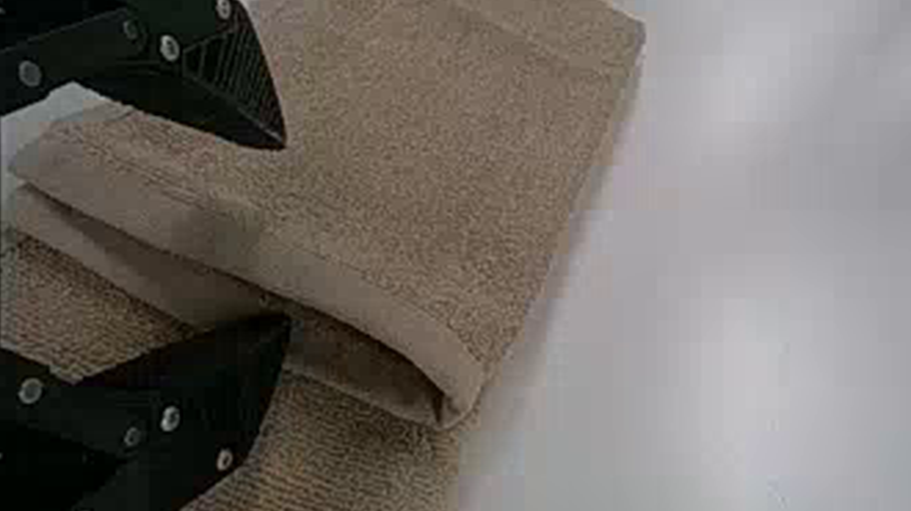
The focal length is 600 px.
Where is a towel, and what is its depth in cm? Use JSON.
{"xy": [454, 59], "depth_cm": 29.4}
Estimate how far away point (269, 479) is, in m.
0.17
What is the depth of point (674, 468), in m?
0.22
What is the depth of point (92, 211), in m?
0.18
